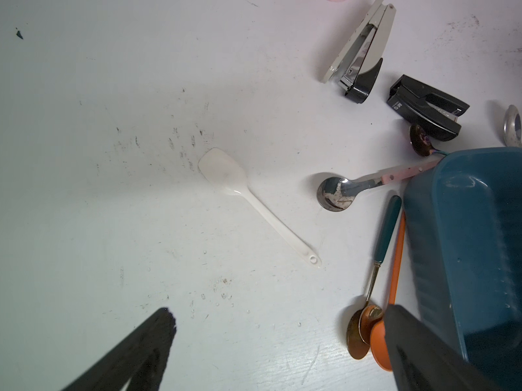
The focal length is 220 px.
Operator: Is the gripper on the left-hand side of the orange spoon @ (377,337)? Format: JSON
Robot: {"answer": true}
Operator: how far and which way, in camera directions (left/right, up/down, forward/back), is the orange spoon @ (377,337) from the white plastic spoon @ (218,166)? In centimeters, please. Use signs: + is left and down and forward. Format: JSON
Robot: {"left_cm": -18.6, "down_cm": 18.5, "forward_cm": -1.4}
